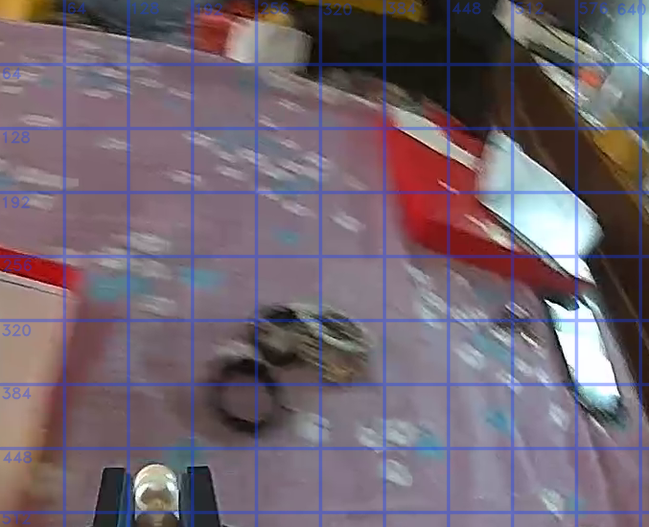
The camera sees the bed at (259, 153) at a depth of six hundred thirteen millimetres.
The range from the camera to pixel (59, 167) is four hundred eighty millimetres.
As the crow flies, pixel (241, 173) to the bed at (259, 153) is fifty millimetres.
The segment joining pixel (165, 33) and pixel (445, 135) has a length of one thousand thirty-three millimetres.
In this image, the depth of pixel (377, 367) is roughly four hundred sixty millimetres.
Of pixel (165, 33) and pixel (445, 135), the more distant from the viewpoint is pixel (165, 33).
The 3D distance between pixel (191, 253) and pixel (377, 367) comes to one hundred seventy-three millimetres.
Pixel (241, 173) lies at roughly five hundred seventy-three millimetres from the camera.
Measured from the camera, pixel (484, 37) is one thousand four hundred eighty-two millimetres away.
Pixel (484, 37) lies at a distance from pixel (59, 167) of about one thousand three hundred twenty millimetres.
